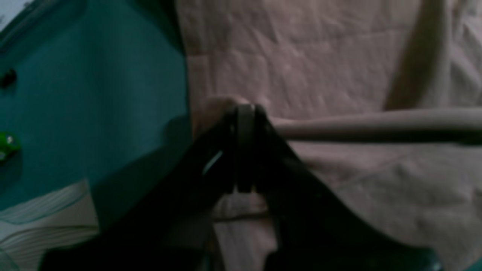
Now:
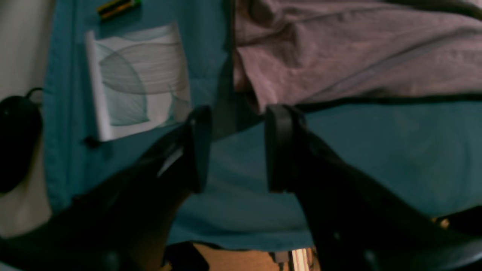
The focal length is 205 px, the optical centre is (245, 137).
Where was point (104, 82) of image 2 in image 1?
out of view
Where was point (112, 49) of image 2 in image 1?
out of view
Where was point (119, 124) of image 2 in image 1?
out of view
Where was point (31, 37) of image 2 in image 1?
out of view
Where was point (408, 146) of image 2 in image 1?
out of view
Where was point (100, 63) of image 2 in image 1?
out of view
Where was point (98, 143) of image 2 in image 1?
out of view
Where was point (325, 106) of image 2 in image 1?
out of view
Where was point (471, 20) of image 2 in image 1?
out of view
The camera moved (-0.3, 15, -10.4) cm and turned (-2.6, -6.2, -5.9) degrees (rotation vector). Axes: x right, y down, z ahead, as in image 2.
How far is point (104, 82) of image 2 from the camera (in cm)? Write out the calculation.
In image 1: out of view, so can't triangulate
Depth by eye ≈ 24.0 cm
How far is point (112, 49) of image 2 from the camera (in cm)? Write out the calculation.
In image 1: out of view, so can't triangulate
Depth by eye ≈ 24.5 cm
